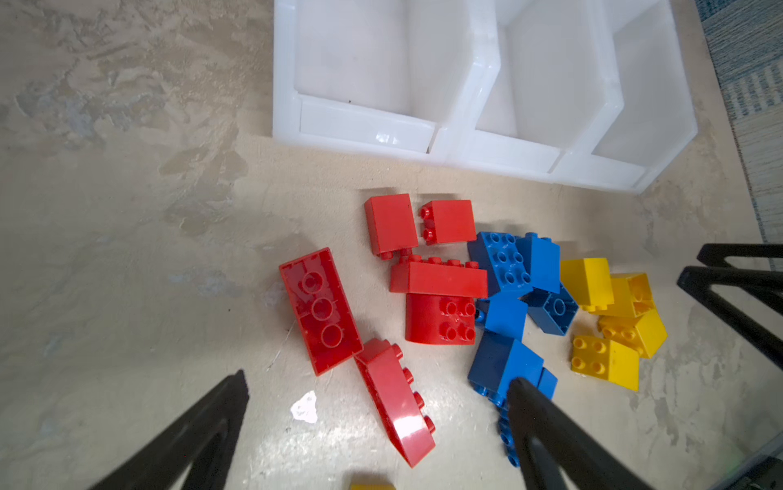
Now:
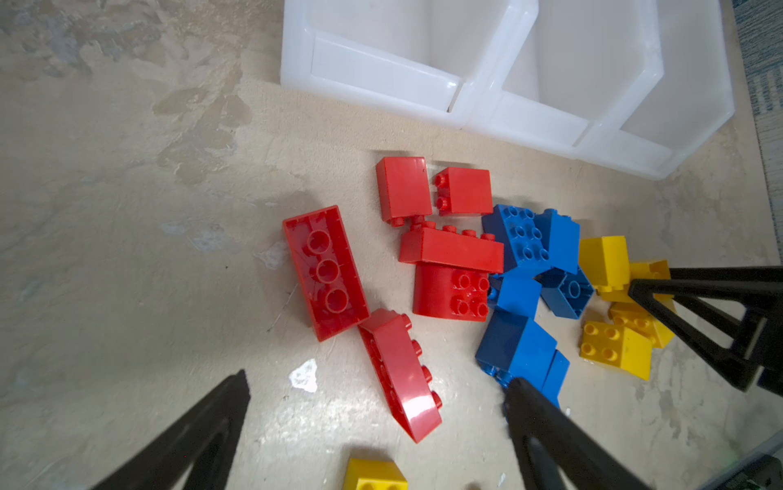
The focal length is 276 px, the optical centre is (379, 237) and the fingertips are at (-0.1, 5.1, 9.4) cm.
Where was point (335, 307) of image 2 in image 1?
[329, 342]
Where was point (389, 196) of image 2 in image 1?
[377, 233]
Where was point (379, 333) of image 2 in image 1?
[372, 364]
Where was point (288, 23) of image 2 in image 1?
[277, 88]
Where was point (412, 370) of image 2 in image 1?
[405, 397]
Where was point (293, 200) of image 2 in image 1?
[288, 242]
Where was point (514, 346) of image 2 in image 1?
[502, 367]
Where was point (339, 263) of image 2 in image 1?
[332, 301]
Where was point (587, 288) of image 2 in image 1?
[571, 304]
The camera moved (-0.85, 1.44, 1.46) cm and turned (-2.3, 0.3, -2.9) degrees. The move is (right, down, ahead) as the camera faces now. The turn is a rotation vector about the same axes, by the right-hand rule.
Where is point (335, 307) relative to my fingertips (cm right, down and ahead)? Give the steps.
Same point in image 1: (329, 342)
Lens distortion: small, but non-square pixels can throw off triangulation
Depth ≈ 15.5 cm
Right of the camera ≈ -2.5 cm
Down from the camera ≈ 3.7 cm
Offset = (right, down, depth) - fingertips = (-2.5, 3.7, 15.5) - (-0.1, 5.1, 9.4) = (-2.4, -1.4, 6.1) cm
Between the fingers? no
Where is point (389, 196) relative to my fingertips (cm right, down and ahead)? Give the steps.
Same point in image 1: (377, 233)
Lens distortion: small, but non-square pixels can throw off triangulation
Depth ≈ 18.0 cm
Right of the camera ≈ 0.7 cm
Down from the camera ≈ -2.5 cm
Offset = (right, down, depth) - fingertips = (0.7, -2.5, 18.0) - (-0.1, 5.1, 9.4) = (0.8, -7.6, 8.6) cm
Between the fingers? no
